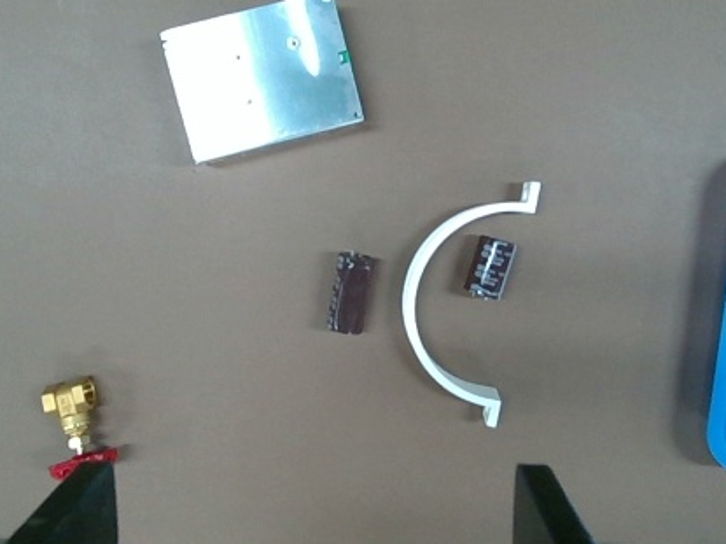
> Camera-to-point at column 286, row 196 range (millimetres)?
Roughly 544mm.
> How far is the point at column 158, row 294 away from the capacitor near column 492, row 266 (millimetres)?
Roughly 268mm.
> How distant is the point at column 317, row 77 from the point at column 497, row 366 (millimetres)?
Roughly 277mm.
> Range to the capacitor near column 492, row 266 (millimetres)?
Roughly 529mm.
> Checking: how far is the point at column 317, row 77 from my camera right now (millimetres)?
Roughly 495mm.
> How far into the scene is the point at column 158, row 294, counting from the camera (millimetres)?
Roughly 547mm.
> For this image, determine the depth of the point at column 457, row 473. Use millimetres.
Roughly 581mm.
